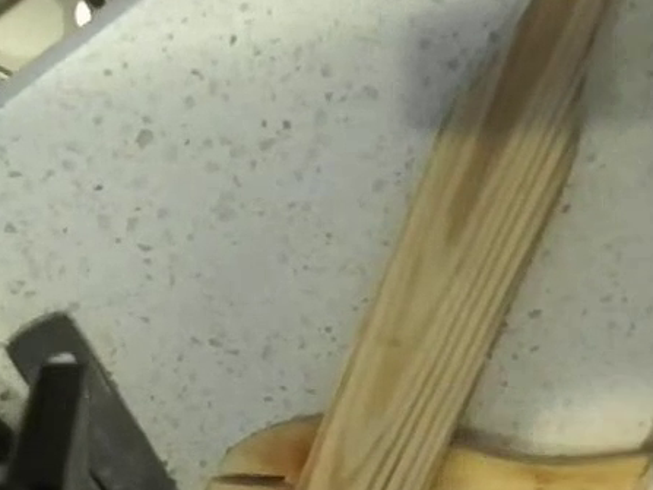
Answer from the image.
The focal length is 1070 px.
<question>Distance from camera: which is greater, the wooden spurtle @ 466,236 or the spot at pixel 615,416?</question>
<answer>the spot at pixel 615,416</answer>
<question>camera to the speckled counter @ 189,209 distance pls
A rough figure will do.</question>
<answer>31 cm</answer>
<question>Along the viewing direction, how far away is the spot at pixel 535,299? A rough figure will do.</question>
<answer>35 cm</answer>
